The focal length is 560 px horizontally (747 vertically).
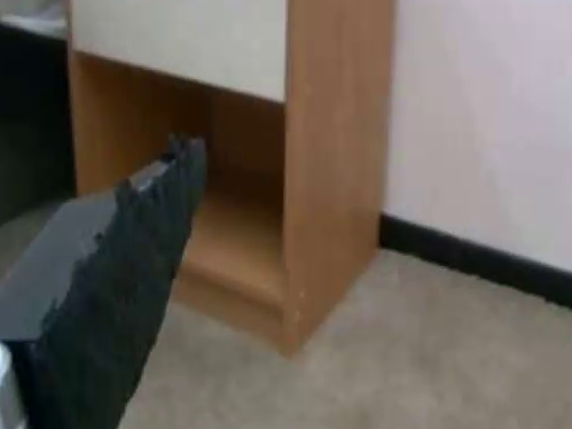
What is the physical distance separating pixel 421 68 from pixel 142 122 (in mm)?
489

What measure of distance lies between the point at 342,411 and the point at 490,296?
1.142 feet

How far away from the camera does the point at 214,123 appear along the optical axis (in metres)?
1.159

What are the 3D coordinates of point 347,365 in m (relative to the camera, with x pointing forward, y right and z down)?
(0.794, 0.089, 0.158)

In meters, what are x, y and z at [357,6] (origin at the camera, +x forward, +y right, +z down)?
(0.811, 0.105, -0.231)

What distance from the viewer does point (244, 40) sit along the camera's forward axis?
715 mm

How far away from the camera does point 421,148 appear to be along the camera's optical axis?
0.970 m

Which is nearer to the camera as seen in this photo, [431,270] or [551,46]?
[551,46]

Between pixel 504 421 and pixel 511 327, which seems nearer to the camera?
pixel 504 421

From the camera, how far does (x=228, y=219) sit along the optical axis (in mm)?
973

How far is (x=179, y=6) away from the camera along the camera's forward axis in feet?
2.476

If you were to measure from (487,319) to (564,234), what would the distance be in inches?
6.68

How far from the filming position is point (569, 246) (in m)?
0.870

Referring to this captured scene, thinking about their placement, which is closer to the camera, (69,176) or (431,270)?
(431,270)

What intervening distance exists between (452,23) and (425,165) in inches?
7.76

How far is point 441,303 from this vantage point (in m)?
0.906

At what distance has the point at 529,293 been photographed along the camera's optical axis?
92.4 cm

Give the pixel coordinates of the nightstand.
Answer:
(240, 92)
